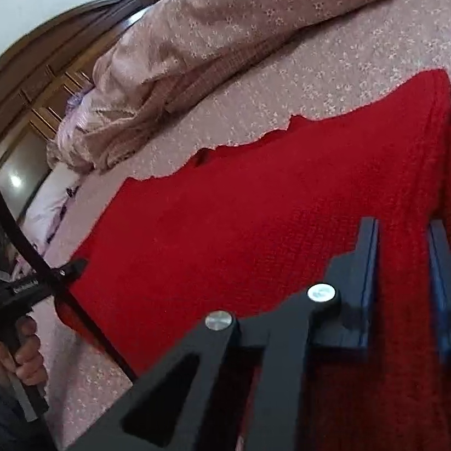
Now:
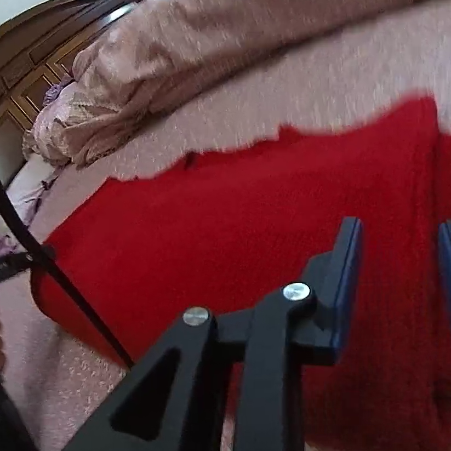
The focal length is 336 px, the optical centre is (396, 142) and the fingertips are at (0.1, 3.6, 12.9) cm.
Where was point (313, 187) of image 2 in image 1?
[326, 179]
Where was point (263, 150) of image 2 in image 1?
[274, 142]
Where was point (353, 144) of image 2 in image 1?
[364, 132]
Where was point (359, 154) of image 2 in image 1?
[370, 142]
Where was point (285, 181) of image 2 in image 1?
[298, 174]
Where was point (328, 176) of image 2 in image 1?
[341, 167]
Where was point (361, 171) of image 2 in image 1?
[374, 161]
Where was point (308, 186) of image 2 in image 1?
[322, 178]
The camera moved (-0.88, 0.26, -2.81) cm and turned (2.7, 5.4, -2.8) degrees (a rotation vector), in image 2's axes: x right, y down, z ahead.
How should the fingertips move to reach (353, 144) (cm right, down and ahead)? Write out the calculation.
Match in image 1: (364, 132)
Lens distortion: small
Corrected for the turn = (364, 132) rotated by (-2.7, -5.4, 2.8) degrees = (332, 145)
Parallax in x = 332 - 353 = -21 px
Pixels from centre = 332 - 396 = -64 px
Depth = (focal length * move right - pixels from centre * move ahead) / parallax = (336 * (-0.88) - (-64) * (-2.81)) / (-21) = (-295.68 - 179.84) / (-21) = -475.52 / (-21) = 22.6 cm
Right of the camera = (x - centre x) * depth / focal length = (353 - 396) * 22.6 / 336 = -2.9 cm
Down from the camera = (y - centre y) * depth / focal length = (144 - 142) * 22.6 / 336 = 0.1 cm
From the fingertips = (right, down, depth) - fingertips = (-2.9, 0.1, 22.6) - (0.1, 3.6, 12.9) = (-3.0, -3.5, 9.7) cm
Between the fingers? no
